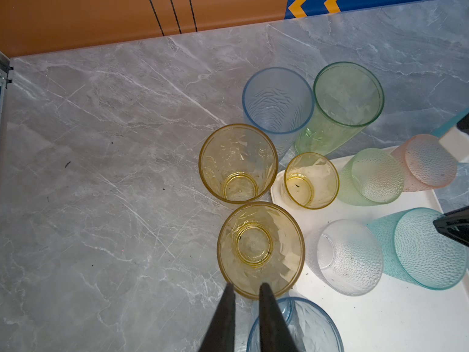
Query: Suppose a depth sensor's output is colored so far things are bright and near things are dark. Which of the small yellow faceted tumbler at pixel (x=311, y=178) or the frosted teal tumbler at pixel (x=424, y=257) shows up darker? Format: JSON
Result: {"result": "the frosted teal tumbler"}
Query: If this photo were flipped upside down, would the green dimpled tumbler at pixel (x=357, y=89) appear below the small yellow faceted tumbler at pixel (x=311, y=178)? Format: JSON
Result: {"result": "yes"}
Query: Which object has less sideways clearance from the picture's left border, the small yellow faceted tumbler at pixel (x=311, y=178) or the frosted teal tumbler at pixel (x=424, y=257)? Format: JSON
Result: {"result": "the small yellow faceted tumbler"}
Query: Drag the frosted teal tumbler at pixel (x=424, y=257) horizontally toward the nearest side edge of the frame. Which of its sides is at the front, left or right? Format: JSON
Result: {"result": "right"}
